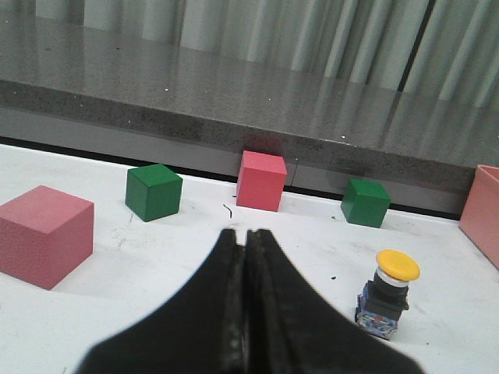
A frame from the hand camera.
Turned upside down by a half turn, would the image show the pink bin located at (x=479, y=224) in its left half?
yes
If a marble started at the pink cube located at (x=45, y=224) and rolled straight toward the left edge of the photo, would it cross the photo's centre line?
no
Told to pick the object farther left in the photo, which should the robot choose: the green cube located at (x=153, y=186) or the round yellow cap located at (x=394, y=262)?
the green cube
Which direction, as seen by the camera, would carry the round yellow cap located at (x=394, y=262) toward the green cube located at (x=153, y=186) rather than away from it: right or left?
left
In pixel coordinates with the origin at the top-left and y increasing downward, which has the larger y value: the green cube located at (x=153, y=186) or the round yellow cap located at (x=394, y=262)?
the round yellow cap
